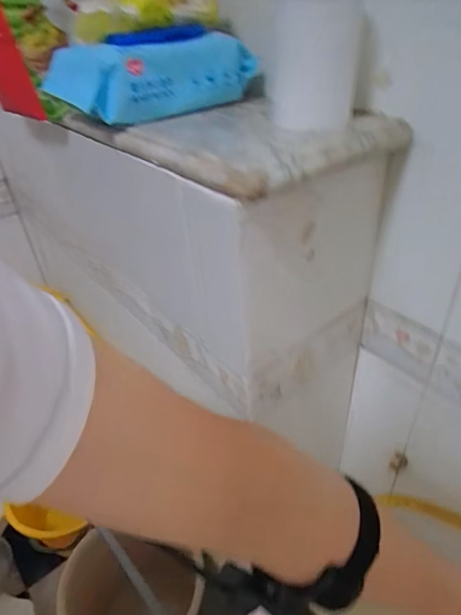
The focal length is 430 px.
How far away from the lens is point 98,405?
0.243 m

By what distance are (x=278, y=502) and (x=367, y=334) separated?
12.46 inches

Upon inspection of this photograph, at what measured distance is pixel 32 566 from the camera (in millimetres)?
1180

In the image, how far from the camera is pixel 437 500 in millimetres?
543

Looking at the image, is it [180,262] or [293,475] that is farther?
[180,262]

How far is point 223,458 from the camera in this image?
0.256 metres

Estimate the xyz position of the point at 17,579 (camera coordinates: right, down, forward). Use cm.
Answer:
(-57.8, 73.9, 116.8)

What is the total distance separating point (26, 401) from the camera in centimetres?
18.1

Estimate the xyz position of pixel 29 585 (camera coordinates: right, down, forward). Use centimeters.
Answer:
(-54.7, 75.6, 117.1)

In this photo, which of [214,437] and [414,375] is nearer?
[214,437]

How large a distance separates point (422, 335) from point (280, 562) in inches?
11.71

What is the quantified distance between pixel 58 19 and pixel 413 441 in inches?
24.48

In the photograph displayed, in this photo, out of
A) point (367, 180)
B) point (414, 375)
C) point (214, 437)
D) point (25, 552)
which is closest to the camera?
point (214, 437)

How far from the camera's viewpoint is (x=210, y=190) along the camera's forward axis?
1.068 ft

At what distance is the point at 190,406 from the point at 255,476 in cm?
5.7

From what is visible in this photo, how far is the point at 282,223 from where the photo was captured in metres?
0.334

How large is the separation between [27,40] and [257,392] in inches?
16.65

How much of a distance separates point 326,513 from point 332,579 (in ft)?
0.148

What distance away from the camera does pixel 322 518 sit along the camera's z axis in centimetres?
26.0

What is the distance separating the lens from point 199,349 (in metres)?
0.477

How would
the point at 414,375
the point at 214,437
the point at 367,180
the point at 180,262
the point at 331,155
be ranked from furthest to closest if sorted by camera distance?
1. the point at 414,375
2. the point at 180,262
3. the point at 367,180
4. the point at 331,155
5. the point at 214,437

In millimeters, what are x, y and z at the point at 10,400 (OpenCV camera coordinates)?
(-93, 39, 181)

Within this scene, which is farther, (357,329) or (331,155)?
(357,329)
